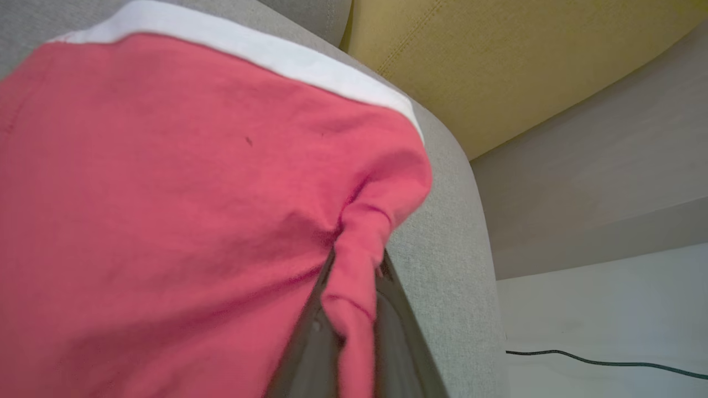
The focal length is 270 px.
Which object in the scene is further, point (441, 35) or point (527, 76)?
point (527, 76)

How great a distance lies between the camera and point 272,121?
181mm

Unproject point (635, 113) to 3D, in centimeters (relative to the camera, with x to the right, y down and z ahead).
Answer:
(37.9, -14.5, 34.9)

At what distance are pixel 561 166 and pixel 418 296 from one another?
0.382 m

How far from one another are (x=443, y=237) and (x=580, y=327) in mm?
550

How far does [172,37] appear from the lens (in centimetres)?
16.6

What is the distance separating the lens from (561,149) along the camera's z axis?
42.1cm

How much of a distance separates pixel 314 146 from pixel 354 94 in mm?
64

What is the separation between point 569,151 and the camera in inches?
16.18

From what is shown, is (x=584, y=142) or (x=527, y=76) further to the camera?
(x=584, y=142)

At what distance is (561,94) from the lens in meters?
0.381

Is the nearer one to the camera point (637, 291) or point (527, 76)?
point (527, 76)

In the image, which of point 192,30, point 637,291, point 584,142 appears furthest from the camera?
point 637,291

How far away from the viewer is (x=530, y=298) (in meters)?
0.655

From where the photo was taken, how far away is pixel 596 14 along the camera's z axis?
0.912 feet

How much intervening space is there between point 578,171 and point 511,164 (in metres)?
0.103

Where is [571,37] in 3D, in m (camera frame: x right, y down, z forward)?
(0.252, -0.214, 0.303)

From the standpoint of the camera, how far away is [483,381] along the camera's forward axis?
0.693 feet

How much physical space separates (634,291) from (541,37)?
0.510 meters

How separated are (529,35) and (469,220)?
228 mm

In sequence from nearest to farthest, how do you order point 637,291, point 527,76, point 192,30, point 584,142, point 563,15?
point 192,30
point 563,15
point 527,76
point 584,142
point 637,291

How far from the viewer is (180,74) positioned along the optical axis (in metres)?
0.160

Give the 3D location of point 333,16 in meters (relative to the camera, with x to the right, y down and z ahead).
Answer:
(-0.029, -0.291, 0.382)
